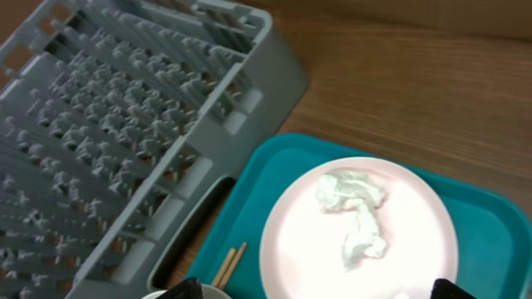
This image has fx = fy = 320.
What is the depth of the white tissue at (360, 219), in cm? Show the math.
Physical size ≈ 9.5 cm
Endpoints: (341, 170), (376, 258)
Size in pixels = √((376 - 341)² + (258 - 170)²) = 95 px
Distance = focal length × physical size / size in pixels = 320 × 9.5 / 95 = 32.0 cm
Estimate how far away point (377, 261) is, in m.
0.305
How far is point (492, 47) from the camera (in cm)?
36.4
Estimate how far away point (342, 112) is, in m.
0.394
